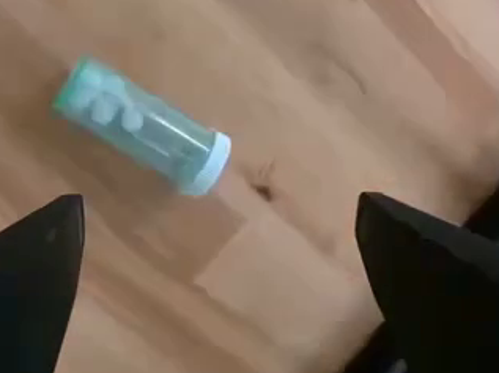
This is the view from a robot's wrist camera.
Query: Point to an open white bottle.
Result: not in frame
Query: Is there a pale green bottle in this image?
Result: yes
